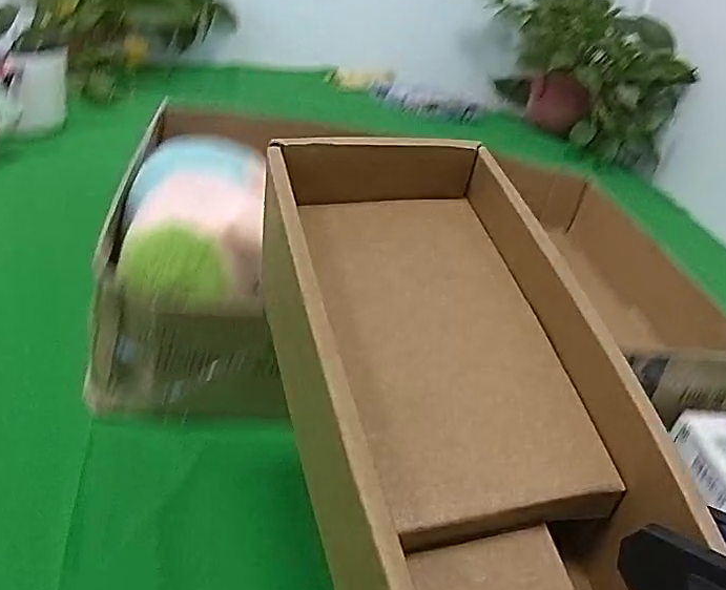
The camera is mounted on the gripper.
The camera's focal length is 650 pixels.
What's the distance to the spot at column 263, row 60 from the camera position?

It's 130.2 centimeters away.

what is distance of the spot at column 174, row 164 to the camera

The depth is 38.8 centimeters.

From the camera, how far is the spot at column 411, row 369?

Roughly 18.8 centimeters.

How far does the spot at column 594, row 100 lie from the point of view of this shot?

Maybe 115.1 centimeters.

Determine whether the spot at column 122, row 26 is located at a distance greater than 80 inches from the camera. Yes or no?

No

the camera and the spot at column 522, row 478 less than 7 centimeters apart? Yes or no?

No

